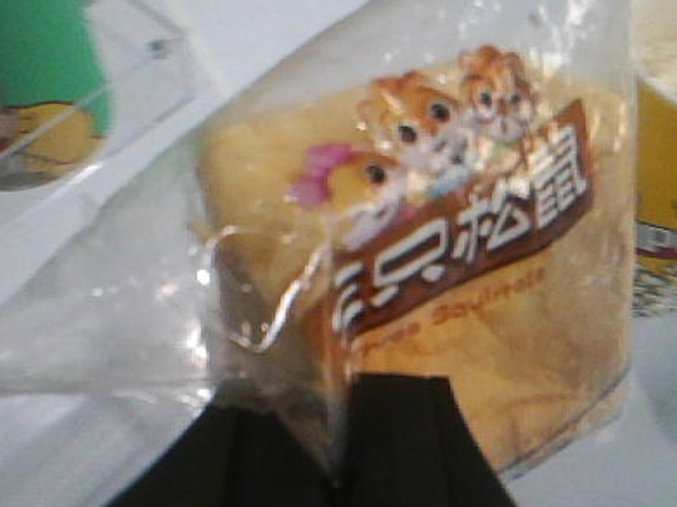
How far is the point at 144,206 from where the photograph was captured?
0.465 ft

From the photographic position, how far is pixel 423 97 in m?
0.124

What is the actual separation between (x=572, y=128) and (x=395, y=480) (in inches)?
2.71

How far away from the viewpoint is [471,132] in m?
0.124

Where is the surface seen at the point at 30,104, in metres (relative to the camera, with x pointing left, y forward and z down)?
(0.099, 0.273, -0.048)

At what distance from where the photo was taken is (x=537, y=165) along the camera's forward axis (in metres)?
0.129

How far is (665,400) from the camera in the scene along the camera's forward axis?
45.7 centimetres

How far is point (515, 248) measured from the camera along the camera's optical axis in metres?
0.131

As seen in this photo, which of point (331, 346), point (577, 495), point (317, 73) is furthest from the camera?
point (577, 495)

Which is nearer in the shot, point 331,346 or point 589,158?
point 331,346

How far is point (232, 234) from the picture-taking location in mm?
113

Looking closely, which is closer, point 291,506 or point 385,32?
point 291,506

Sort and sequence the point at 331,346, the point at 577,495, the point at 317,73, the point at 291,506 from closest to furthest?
the point at 291,506
the point at 331,346
the point at 317,73
the point at 577,495

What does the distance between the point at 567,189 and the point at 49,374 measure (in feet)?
0.307

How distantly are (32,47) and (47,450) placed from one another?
0.857 feet

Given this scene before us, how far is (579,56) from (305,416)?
7.4 cm

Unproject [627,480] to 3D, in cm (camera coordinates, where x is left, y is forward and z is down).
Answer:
(-14.7, 43.5, 11.5)

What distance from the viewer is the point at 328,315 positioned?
11.0 centimetres

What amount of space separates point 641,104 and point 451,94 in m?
0.255

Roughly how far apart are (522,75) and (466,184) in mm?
22

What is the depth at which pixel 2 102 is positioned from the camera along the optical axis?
0.267 m

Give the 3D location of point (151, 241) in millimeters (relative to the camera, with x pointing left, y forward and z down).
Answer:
(30, 138, -2)

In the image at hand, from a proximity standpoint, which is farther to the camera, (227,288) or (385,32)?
(385,32)
